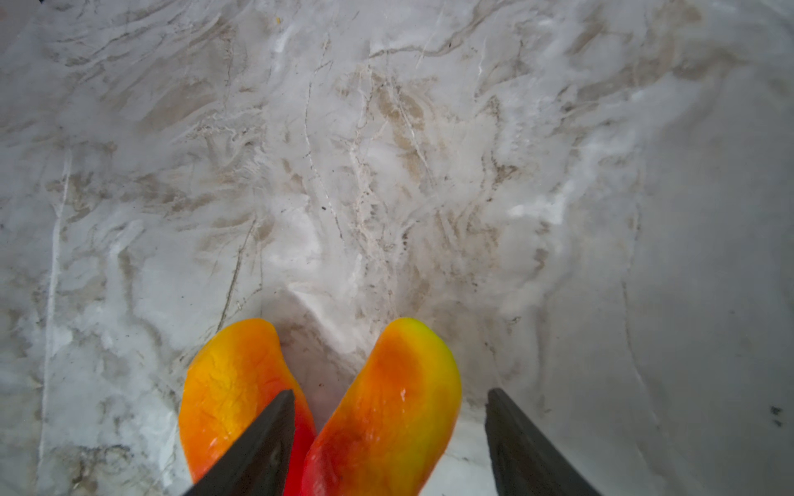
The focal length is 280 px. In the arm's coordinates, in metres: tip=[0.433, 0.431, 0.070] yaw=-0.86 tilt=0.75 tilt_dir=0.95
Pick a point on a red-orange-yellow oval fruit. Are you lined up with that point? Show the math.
Red-orange-yellow oval fruit: at (379, 447)
Where the gripper would land if lowered vertically: (392, 400)
Offset right in the image ~ -0.005 m
Offset up in the image ~ -0.013 m
Image right, in the arm's axes = (cos(yaw), sin(yaw)) = (cos(-0.86), sin(-0.86)) = (0.652, -0.758)
Image up, in the arm's axes = (-sin(yaw), cos(yaw)) = (0.758, 0.652)
Move = offset right * image right + offset up * image up = -0.005 * (0.652, -0.758) + (-0.013) * (0.758, 0.652) = (-0.013, -0.005) m
New position = tip + move = (0.433, 0.431) + (-0.013, -0.005) = (0.420, 0.426) m
Distance to move = sqrt((-0.013)**2 + (-0.005)**2) = 0.014 m
Lined up (within 0.02 m)? 0.014 < 0.02, so yes
